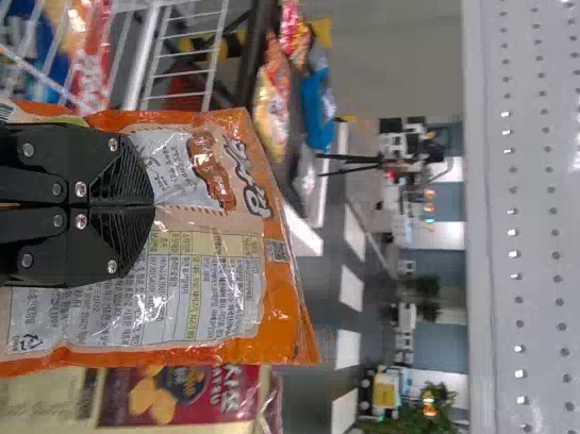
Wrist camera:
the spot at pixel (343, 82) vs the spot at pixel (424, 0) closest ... the spot at pixel (424, 0)
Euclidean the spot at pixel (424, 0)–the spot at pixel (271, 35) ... 2.7 feet
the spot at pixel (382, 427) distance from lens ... 22.5 feet
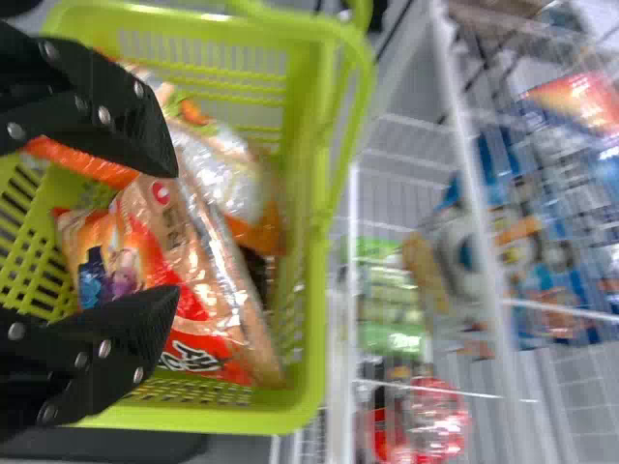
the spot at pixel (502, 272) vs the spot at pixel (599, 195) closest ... the spot at pixel (599, 195)
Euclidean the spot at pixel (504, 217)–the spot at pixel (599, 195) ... 0.3 feet
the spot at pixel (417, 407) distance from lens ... 1.7 feet
